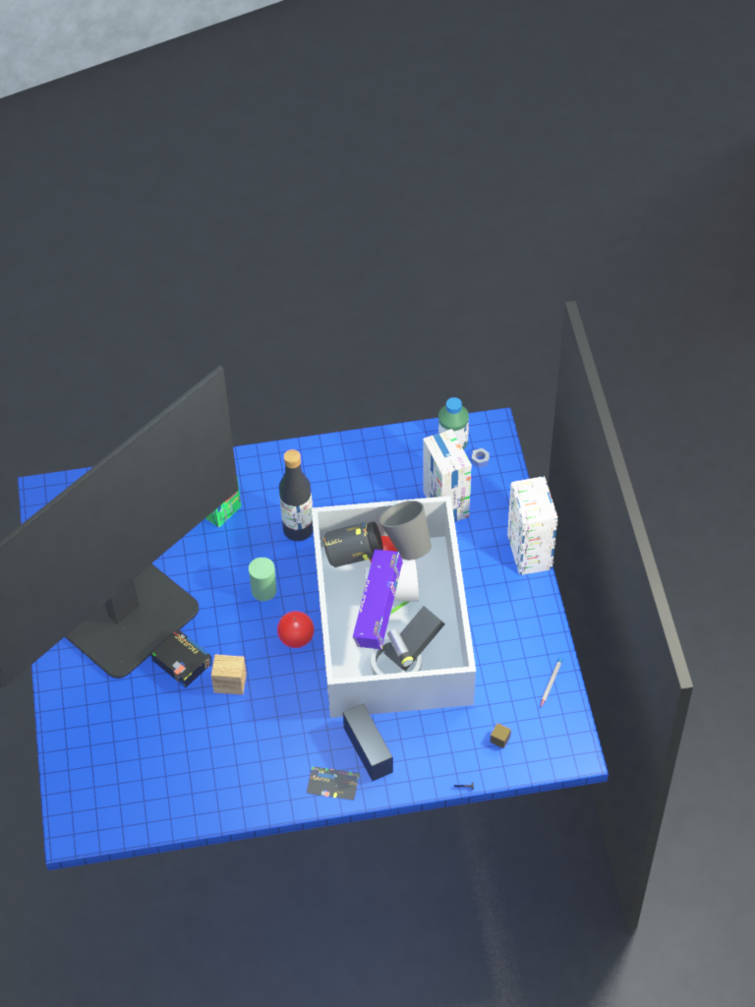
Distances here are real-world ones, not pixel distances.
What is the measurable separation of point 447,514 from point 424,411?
1203mm

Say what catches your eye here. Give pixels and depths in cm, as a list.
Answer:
- monitor [117,541]: 336.7 cm
- bottle [454,420]: 371.6 cm

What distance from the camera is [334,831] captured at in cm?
408.0

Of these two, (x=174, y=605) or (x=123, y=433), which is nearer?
(x=174, y=605)

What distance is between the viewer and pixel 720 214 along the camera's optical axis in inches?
201.35

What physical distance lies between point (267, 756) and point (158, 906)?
74.9 cm

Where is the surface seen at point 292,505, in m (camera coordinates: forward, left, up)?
(3.578, 0.159, -0.005)

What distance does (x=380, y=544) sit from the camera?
11.664 ft

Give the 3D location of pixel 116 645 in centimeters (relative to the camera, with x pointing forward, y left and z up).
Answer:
(353.0, 48.1, -26.2)

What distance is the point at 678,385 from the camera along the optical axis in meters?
4.775

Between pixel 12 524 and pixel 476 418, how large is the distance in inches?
51.43

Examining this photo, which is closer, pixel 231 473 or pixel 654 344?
pixel 231 473

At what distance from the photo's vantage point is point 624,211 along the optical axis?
5126 mm

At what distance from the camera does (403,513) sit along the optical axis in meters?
3.552

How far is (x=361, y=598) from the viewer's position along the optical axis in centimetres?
359.0

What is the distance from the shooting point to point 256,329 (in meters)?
4.904

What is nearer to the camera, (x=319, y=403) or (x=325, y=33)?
(x=319, y=403)

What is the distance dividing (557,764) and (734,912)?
0.808 m
